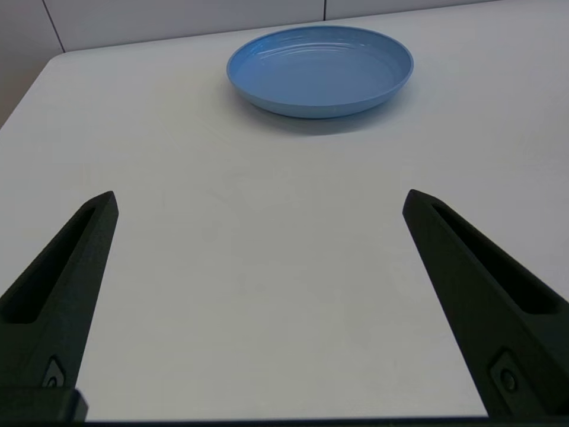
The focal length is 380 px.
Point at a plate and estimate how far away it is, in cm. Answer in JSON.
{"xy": [320, 69], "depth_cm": 45.2}
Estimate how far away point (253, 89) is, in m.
0.43
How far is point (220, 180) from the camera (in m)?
0.34
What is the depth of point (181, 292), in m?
0.26
